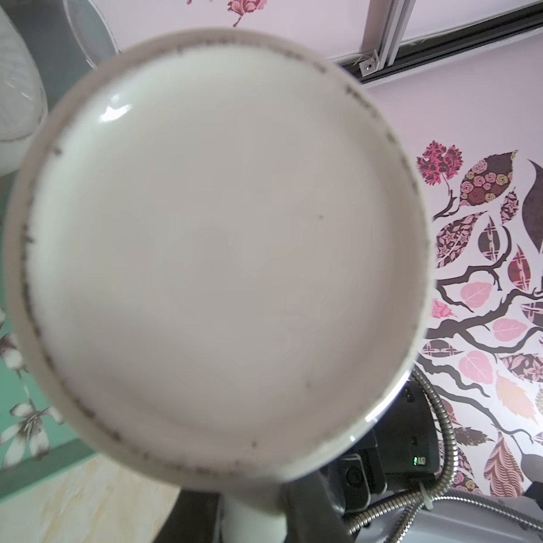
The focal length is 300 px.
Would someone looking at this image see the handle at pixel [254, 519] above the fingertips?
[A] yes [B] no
[B] no
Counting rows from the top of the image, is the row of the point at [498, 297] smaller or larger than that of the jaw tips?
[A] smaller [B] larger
[A] smaller
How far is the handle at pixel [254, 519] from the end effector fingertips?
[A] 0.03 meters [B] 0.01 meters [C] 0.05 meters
[A] 0.03 meters
